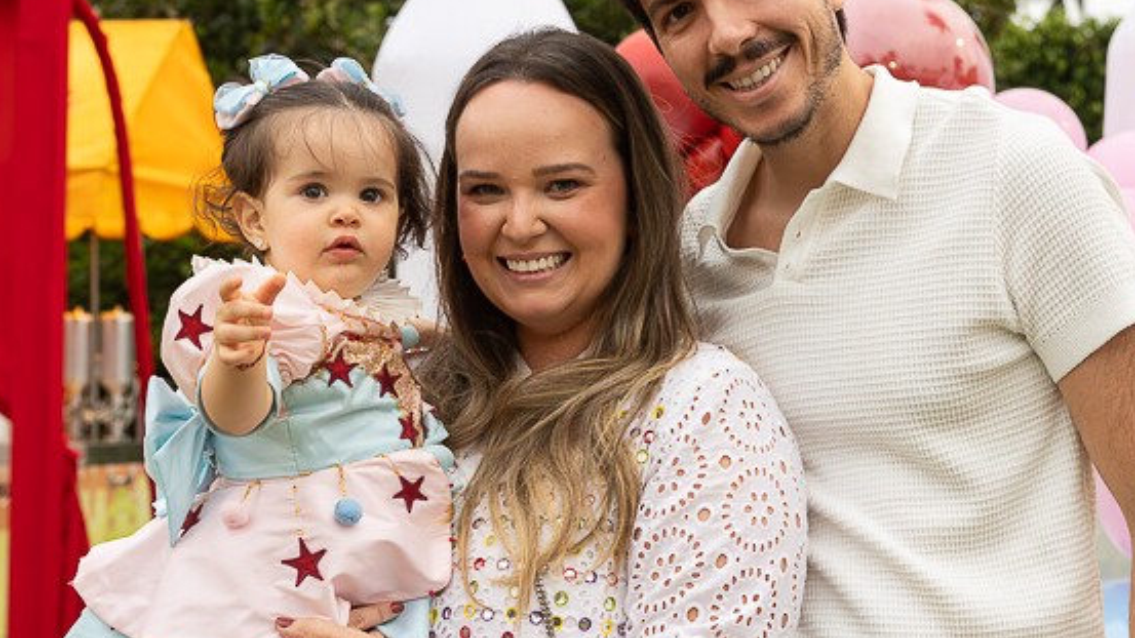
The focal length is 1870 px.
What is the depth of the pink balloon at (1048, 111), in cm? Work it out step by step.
Endpoints: (996, 93), (1087, 147)
Actual size: about 21.5 cm
Size in pixels = sqrt((1087 - 996)^2 + (147 - 93)^2) = 106 px
Distance = focal length * actual size / size in pixels = 1870 * 21.5 / 106 = 379.3 cm
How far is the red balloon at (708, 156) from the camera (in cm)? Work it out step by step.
Endpoints: (733, 131), (691, 193)
Actual size: about 12.6 cm
Size in pixels = sqrt((733 - 691)^2 + (193 - 131)^2) = 75 px
Distance = focal length * actual size / size in pixels = 1870 * 12.6 / 75 = 314.2 cm
